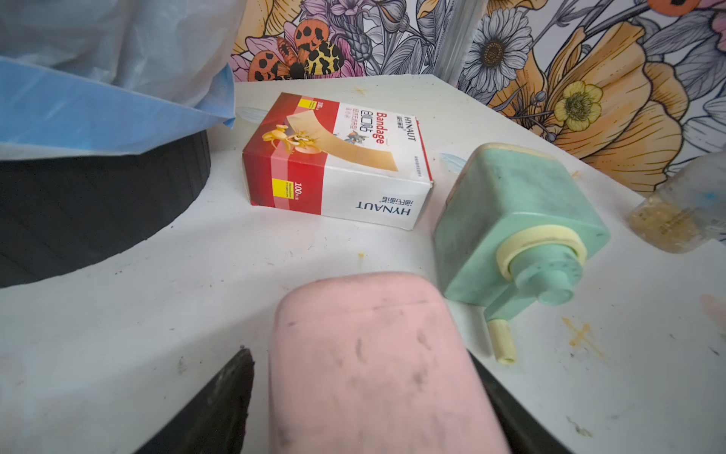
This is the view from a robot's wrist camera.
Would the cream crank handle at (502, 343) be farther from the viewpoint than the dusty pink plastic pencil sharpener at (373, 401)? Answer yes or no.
Yes.
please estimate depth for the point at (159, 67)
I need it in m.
0.119
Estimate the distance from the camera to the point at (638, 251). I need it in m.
0.232
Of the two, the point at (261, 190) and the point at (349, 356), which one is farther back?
point at (261, 190)
